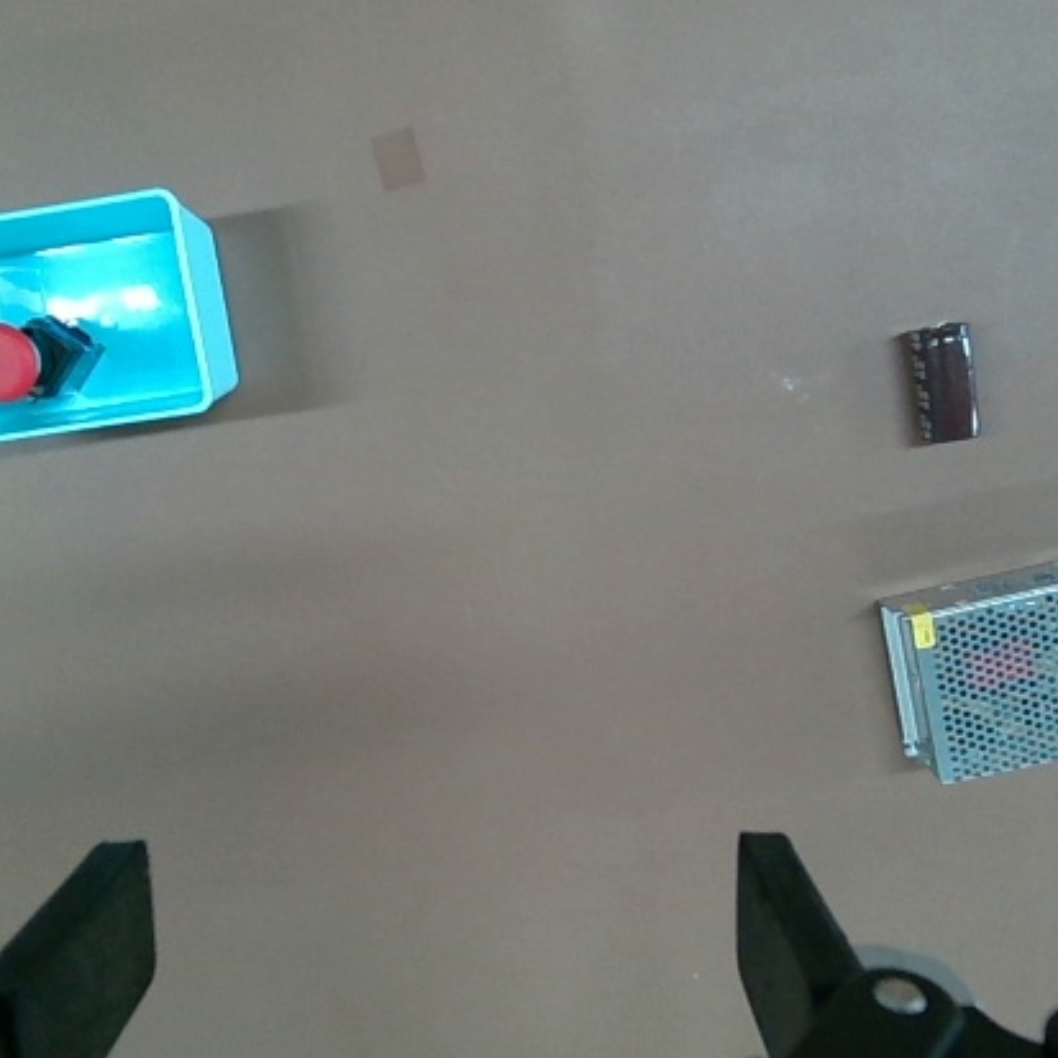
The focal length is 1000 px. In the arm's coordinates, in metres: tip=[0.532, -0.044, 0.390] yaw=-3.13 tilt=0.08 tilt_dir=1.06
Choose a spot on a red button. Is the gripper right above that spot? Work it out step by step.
Red button: at (1, 365)
Spot straight below the gripper: (524, 482)
Gap right in the image ≈ -0.250 m
Gap up in the image ≈ 0.073 m
Image right, in the arm's axes = (cos(yaw), sin(yaw)) = (cos(-3.13), sin(-3.13)) = (-1.000, -0.012)
Image up, in the arm's axes = (-sin(yaw), cos(yaw)) = (0.012, -1.000)
Move = gap right × image right + gap up × image up = -0.250 × (-1.000, -0.012) + 0.073 × (0.012, -1.000) = (0.251, -0.070) m
New position = tip + move = (0.532, -0.044) + (0.251, -0.070) = (0.783, -0.114) m
Length of the move = √(0.251² + (-0.070)²) = 0.261 m
Lined up (within 0.02 m)? 0.261 ≥ 0.02, so no
